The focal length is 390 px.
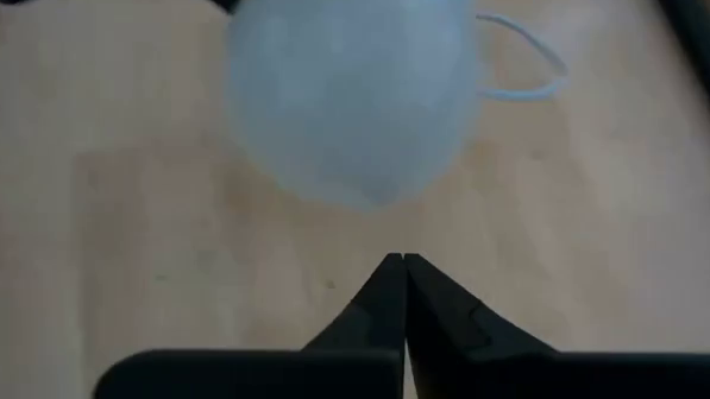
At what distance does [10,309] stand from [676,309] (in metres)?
0.427

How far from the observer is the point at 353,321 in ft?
0.219

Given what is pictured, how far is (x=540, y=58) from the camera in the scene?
0.310 m

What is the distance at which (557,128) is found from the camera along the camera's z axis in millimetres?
294

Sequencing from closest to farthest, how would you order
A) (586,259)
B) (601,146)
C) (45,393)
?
1. (45,393)
2. (586,259)
3. (601,146)

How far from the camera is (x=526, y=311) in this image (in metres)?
0.253

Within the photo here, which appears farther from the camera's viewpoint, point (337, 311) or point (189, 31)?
point (189, 31)

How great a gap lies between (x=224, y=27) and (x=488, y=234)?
247 mm

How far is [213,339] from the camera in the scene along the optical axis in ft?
0.762

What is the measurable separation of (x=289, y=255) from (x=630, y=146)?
0.899ft

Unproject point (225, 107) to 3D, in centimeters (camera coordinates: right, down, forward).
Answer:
(-9.1, -6.5, 27.5)

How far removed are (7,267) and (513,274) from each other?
316mm

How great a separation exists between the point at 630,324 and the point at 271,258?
9.70 inches

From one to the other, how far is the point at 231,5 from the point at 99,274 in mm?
187

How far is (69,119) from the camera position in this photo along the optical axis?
0.262 metres

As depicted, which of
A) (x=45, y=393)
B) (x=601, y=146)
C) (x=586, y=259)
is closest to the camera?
(x=45, y=393)

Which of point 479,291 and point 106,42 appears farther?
point 106,42

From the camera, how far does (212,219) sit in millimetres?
252

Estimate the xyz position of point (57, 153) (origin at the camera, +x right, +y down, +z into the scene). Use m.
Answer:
(-0.194, -0.030, 0.255)

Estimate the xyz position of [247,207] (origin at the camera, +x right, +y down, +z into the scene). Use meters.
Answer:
(-0.070, 0.005, 0.256)

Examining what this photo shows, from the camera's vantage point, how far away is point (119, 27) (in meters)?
0.285

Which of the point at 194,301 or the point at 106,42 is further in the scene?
the point at 106,42

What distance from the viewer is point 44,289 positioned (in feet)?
0.761
